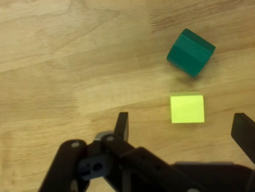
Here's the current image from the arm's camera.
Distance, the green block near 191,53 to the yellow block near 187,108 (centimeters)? 5.7 cm
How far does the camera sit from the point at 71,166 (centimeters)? Depth: 9.2 cm.
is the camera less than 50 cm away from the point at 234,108 Yes.
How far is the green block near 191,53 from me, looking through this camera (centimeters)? It's 19.2 cm away.
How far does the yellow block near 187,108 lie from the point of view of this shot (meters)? The yellow block near 187,108 sits about 0.201 m away.
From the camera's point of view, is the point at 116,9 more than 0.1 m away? Yes.
